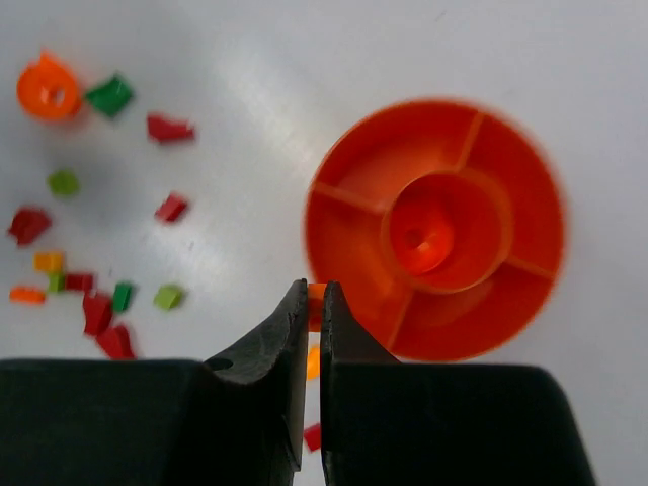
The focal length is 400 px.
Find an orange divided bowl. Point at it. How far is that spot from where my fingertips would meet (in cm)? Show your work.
Where the fingertips would meet: pixel (317, 290), depth ≈ 14.9 cm
Orange divided bowl: pixel (435, 213), depth ≈ 26.8 cm
Ahead = object depth − fingertip depth = 26.8 − 14.9 = 11.9 cm
Right of the fingertips ≈ 7.5 cm
Down from the fingertips ≈ -3.7 cm
Total distance = √(ahead² + right² + down²) = √(11.9² + 7.5² + (-3.7)²) = 14.5 cm
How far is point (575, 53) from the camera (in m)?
0.309
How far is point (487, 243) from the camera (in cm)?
21.1
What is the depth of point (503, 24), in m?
0.310
